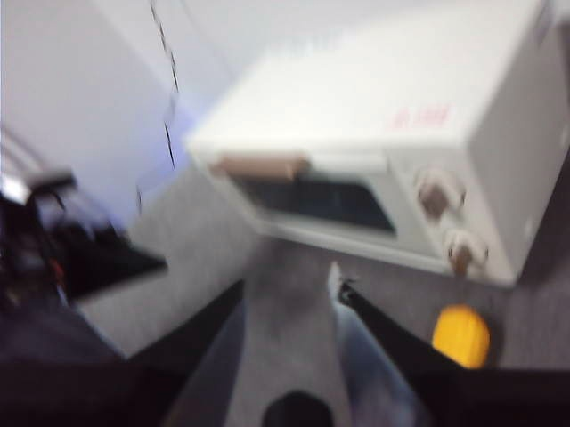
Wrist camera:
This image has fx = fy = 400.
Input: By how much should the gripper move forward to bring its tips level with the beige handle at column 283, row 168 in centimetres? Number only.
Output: 22.1
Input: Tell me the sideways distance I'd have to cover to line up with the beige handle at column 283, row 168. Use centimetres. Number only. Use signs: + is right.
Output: -0.7
